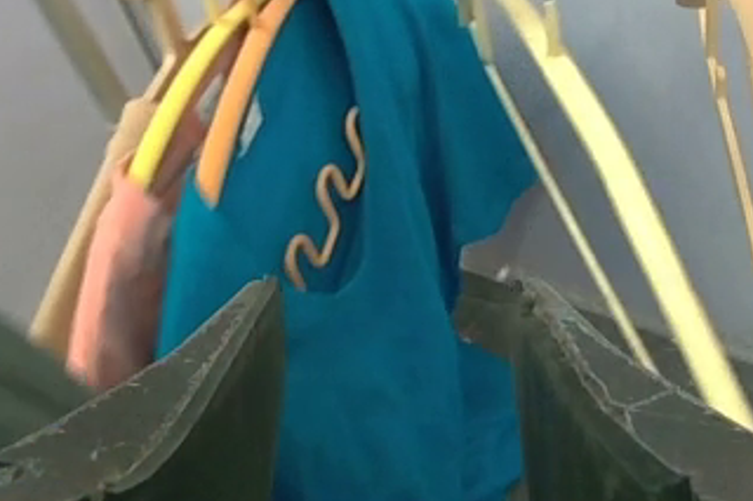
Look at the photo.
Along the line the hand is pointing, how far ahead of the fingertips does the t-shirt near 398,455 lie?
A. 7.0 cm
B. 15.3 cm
B.
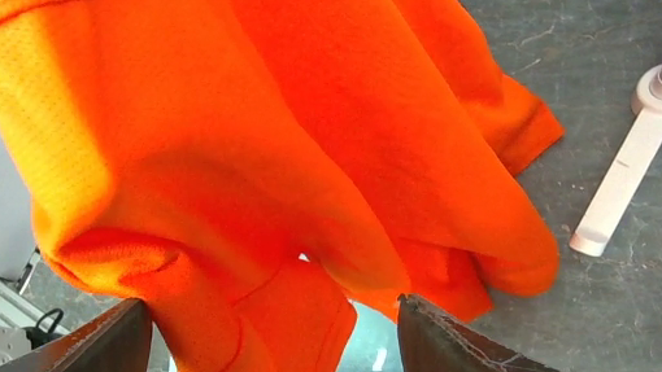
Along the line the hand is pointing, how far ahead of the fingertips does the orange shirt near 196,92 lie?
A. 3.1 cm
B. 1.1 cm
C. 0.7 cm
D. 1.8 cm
A.
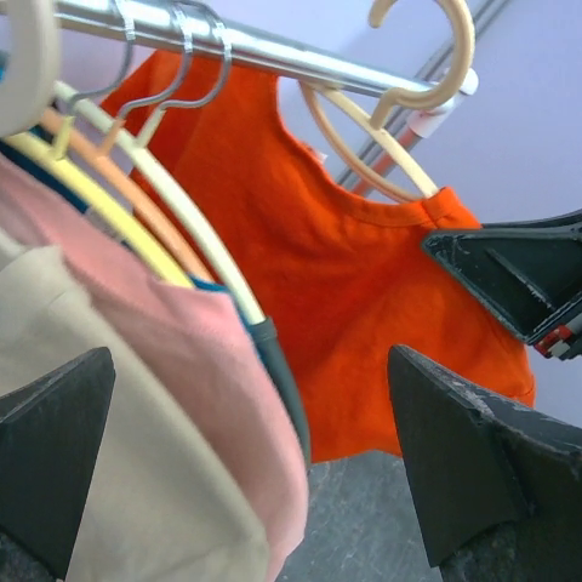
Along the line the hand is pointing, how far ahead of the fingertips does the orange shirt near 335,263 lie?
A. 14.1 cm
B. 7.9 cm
A.
